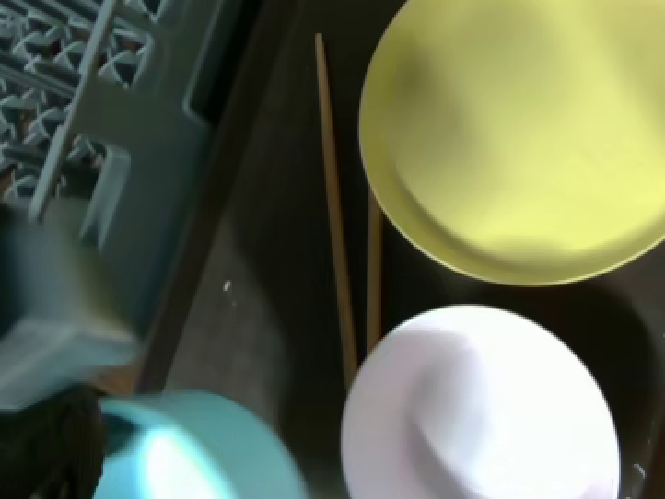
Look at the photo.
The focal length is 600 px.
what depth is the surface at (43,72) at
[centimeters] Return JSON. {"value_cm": 46.4}
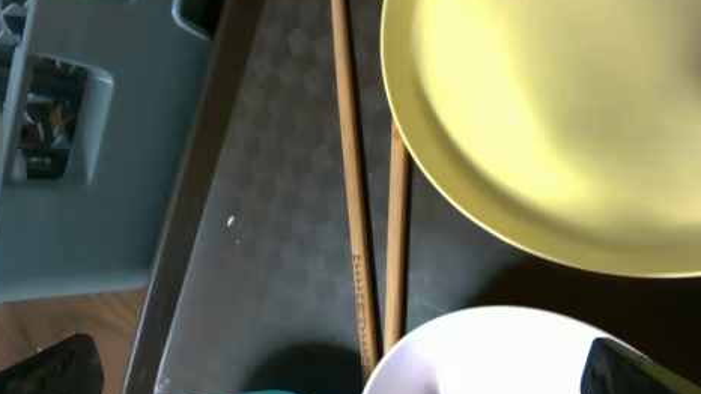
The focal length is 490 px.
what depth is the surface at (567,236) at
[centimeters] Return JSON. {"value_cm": 18.5}
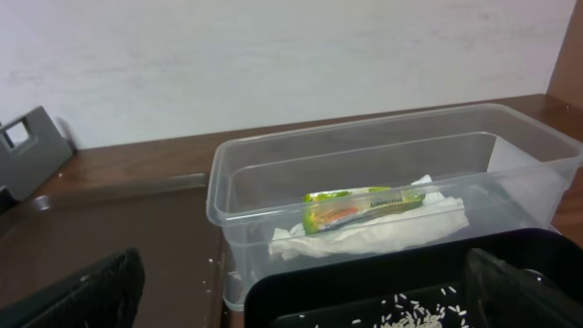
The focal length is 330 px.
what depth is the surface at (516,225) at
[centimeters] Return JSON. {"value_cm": 28.8}
